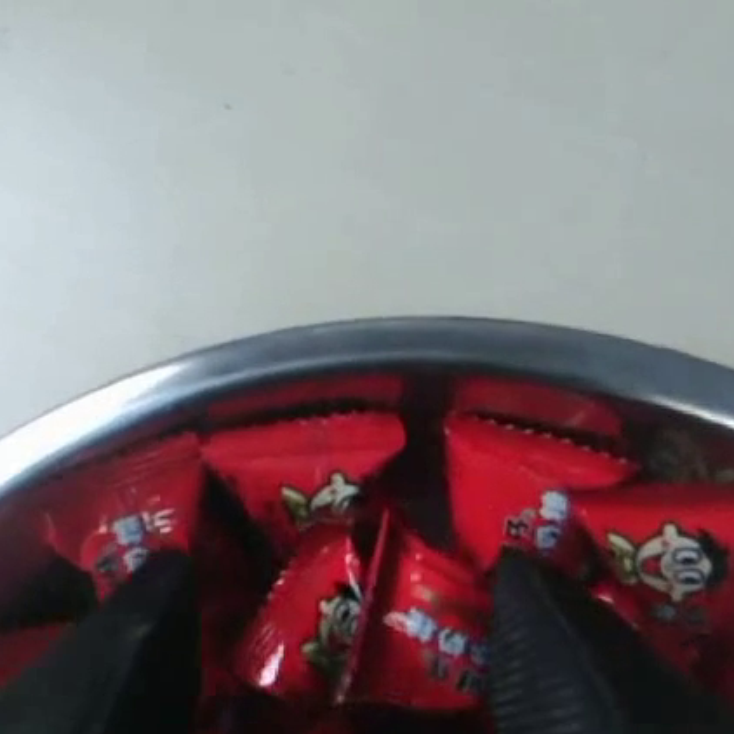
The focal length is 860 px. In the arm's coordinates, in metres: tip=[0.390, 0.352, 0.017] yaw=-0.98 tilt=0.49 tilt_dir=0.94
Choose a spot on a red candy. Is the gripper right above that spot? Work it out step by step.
Red candy: at (298, 473)
Where the gripper would land: (358, 598)
Gap right in the image ≈ -0.009 m
Gap up in the image ≈ 0.018 m
Image right, in the arm's axes = (cos(yaw), sin(yaw)) = (cos(-0.98), sin(-0.98)) = (0.557, -0.830)
Image up, in the arm's axes = (-sin(yaw), cos(yaw)) = (0.830, 0.557)
Move = gap right × image right + gap up × image up = -0.009 × (0.557, -0.830) + 0.018 × (0.830, 0.557) = (0.010, 0.017) m
New position = tip + move = (0.390, 0.352) + (0.010, 0.017) = (0.400, 0.369) m
Distance to move = √(0.010² + 0.017²) = 0.01972 m
Lined up (within 0.02 m)? 0.01972 < 0.02, so yes
